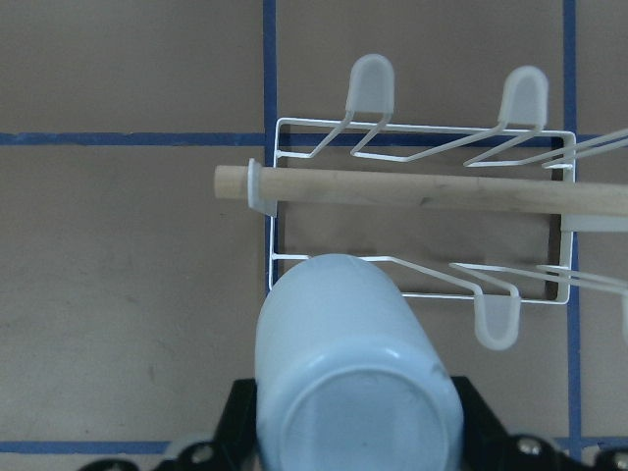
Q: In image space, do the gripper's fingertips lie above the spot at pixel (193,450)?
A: Yes
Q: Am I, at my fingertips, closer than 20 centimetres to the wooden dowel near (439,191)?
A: Yes
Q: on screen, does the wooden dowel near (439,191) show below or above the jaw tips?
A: Above
